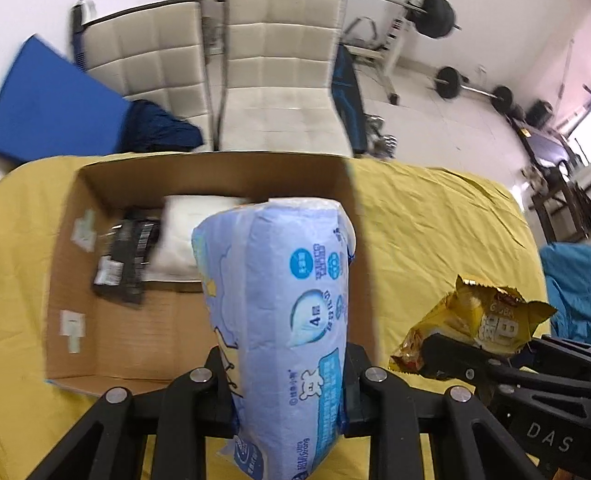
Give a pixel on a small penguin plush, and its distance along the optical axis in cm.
Not in this picture.
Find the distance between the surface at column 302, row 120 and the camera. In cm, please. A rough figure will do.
91 centimeters.
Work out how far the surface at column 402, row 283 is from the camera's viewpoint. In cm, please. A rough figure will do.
39 centimeters.
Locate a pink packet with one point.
Not in the image.
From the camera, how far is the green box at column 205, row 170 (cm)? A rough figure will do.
No green box in this image.
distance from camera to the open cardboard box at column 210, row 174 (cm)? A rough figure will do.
32 centimeters.
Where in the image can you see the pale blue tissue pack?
column 283, row 303
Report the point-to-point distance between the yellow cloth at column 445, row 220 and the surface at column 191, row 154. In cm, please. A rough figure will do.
41 centimeters.
